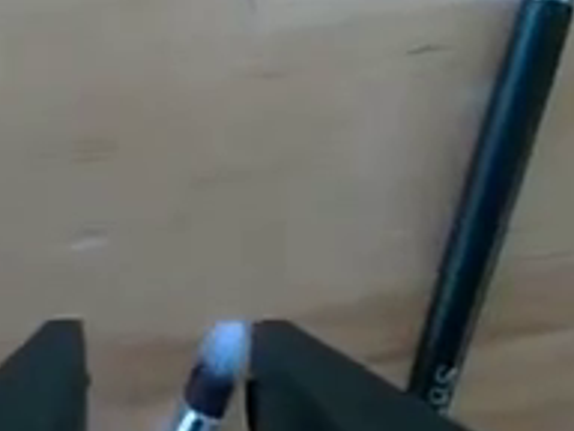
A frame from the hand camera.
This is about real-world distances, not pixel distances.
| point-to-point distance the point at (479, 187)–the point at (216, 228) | 33 millimeters |
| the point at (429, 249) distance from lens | 130 millimeters |
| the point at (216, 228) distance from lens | 123 millimeters |
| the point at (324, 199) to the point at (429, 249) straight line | 15 millimeters |
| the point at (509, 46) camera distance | 126 millimeters |
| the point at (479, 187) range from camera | 127 millimeters |
